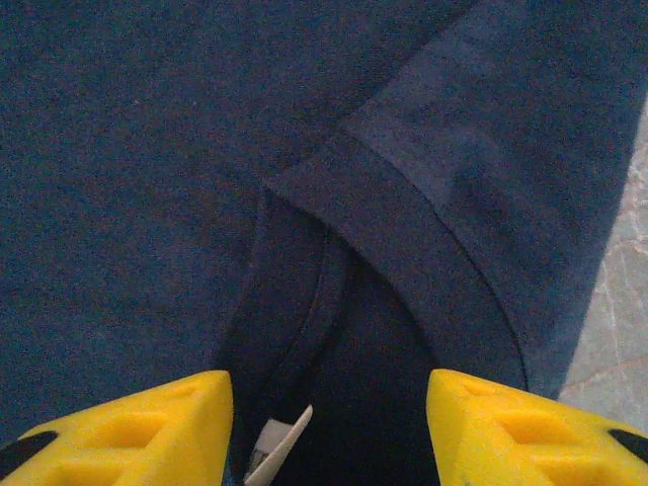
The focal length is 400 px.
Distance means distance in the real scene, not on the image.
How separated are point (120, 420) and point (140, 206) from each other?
0.220 feet

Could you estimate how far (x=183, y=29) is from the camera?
0.115m

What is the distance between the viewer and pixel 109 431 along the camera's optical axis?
6.9cm

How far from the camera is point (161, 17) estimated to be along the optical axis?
11.4 cm

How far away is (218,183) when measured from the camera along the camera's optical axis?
0.118 m

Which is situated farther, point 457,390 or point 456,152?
point 456,152

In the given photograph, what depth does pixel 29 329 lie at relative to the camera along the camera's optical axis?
121mm

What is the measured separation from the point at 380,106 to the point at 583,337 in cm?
9.5

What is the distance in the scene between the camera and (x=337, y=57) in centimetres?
11.6

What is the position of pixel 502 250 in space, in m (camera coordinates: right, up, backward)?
(0.049, -0.003, -0.111)

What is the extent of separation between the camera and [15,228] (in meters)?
0.119

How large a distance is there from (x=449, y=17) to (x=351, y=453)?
0.130 metres

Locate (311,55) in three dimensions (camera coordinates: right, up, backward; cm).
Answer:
(-0.5, 5.4, -11.6)

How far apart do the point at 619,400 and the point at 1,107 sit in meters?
0.209

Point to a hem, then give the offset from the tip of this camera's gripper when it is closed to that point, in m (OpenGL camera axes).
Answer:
(425, 233), offset (0.026, 0.037, -0.013)

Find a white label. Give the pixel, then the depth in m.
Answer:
(278,446), 0.107 m

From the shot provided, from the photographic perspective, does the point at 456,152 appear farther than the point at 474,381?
Yes

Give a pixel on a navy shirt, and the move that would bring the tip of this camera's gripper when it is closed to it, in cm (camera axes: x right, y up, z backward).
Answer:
(152, 152), offset (-5.3, 6.1, -2.4)

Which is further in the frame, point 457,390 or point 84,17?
point 84,17

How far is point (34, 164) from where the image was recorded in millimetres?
117
